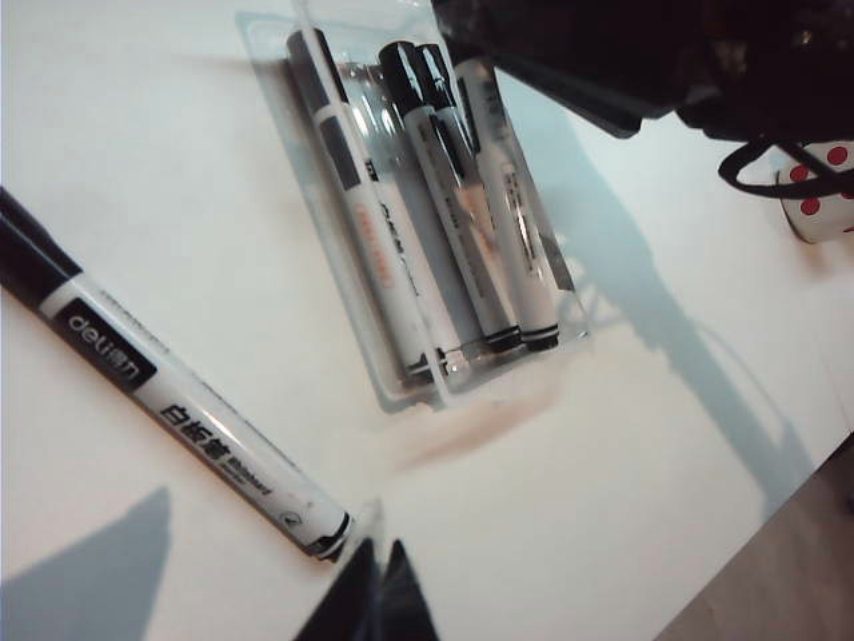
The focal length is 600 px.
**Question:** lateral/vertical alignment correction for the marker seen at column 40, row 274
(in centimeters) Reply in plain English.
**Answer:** 9 cm left and 1 cm up to line up with the marker seen at column 40, row 274.

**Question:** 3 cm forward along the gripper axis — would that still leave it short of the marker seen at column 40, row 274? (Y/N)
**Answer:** Y

